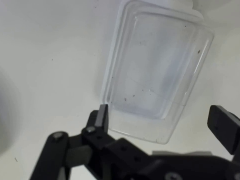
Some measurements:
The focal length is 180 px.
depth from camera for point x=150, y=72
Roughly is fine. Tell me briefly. It's roughly 26 centimetres from the lens.
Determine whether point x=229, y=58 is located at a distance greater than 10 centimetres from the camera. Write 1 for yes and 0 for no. 1
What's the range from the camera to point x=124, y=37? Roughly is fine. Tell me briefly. Looks like 24 centimetres.
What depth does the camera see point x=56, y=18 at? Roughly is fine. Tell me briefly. Roughly 24 centimetres.
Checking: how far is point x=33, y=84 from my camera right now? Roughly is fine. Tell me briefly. The camera is 29 centimetres from point x=33, y=84.
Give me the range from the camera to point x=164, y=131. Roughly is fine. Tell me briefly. Somewhere near 30 centimetres.
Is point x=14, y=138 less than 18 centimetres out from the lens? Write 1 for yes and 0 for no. 0
